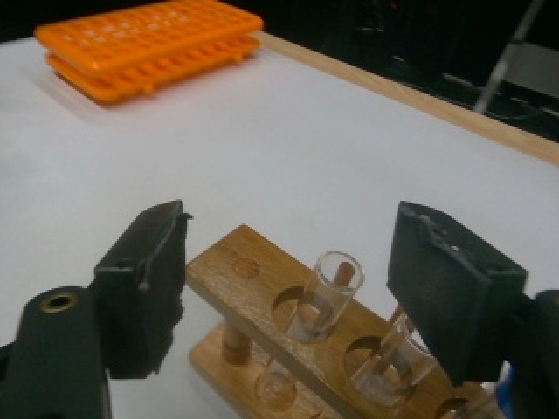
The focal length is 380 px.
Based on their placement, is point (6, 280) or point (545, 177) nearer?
point (6, 280)

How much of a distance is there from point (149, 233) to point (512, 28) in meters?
1.929

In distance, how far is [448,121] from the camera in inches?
18.70

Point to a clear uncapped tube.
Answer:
[322,297]

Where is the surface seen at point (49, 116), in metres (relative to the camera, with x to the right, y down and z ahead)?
(-0.224, -0.091, 0.352)

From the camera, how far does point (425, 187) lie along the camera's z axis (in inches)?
13.37

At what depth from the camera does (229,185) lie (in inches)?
12.22

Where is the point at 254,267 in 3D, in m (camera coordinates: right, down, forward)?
(-0.010, 0.022, 0.145)

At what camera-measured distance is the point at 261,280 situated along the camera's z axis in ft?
0.465

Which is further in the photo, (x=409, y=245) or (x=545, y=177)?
(x=545, y=177)

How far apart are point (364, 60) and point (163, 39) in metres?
1.646

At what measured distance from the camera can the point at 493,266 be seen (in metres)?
0.070

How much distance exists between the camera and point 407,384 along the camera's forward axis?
0.384 ft

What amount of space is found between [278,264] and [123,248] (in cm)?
8.3

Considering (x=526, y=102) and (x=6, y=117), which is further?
(x=526, y=102)

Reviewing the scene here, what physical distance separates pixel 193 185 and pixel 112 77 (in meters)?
0.167

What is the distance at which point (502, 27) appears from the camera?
1650mm

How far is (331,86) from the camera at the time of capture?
0.466 meters
